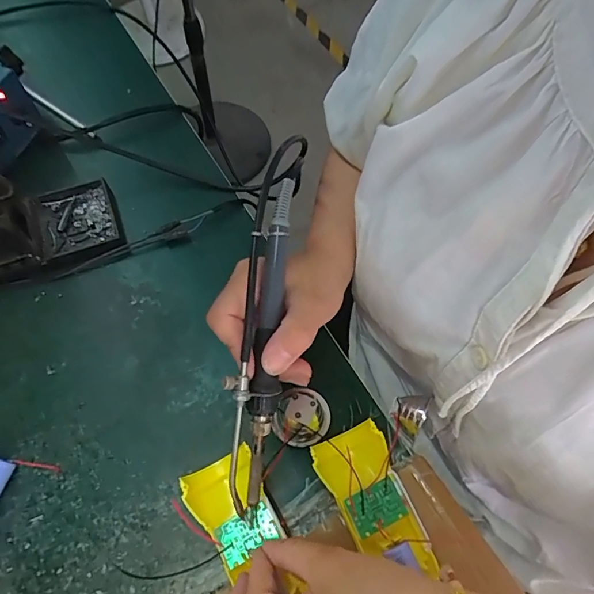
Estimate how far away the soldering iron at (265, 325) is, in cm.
26.5
